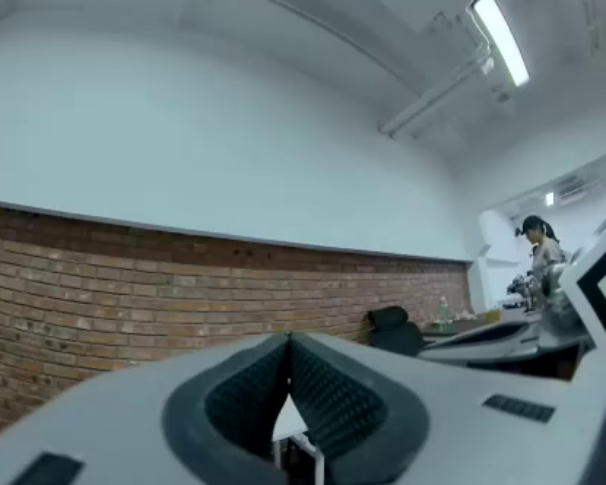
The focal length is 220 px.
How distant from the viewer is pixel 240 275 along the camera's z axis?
44.18 inches

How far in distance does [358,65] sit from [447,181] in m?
2.084

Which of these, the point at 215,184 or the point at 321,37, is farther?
the point at 321,37

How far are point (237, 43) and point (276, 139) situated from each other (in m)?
1.045

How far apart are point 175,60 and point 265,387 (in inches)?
69.29

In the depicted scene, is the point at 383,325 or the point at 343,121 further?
the point at 343,121

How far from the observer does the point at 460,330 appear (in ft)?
5.163

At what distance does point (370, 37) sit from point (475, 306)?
11.246 ft

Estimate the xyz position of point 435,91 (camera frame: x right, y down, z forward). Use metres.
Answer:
(1.275, -1.392, 1.650)

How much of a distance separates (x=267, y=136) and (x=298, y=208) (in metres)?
0.502

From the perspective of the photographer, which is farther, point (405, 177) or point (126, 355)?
point (405, 177)

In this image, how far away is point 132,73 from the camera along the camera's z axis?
2.817 feet

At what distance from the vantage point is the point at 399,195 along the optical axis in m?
1.930

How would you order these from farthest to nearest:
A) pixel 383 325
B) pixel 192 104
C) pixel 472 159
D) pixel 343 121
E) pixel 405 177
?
pixel 472 159 > pixel 405 177 > pixel 343 121 > pixel 383 325 > pixel 192 104

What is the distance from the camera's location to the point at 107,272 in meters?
0.779

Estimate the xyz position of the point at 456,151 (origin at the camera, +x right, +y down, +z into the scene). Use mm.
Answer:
(2364, -1354, 2866)

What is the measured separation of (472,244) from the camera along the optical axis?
8.968 ft

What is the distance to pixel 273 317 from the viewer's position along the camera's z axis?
3.820ft

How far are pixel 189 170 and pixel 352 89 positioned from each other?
1.892 meters

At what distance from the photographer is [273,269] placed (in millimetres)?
1234

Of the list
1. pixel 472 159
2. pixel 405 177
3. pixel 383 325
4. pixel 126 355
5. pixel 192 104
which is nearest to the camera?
pixel 126 355

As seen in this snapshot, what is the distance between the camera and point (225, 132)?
1.118 m

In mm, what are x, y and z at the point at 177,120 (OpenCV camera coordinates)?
(-668, -652, 970)
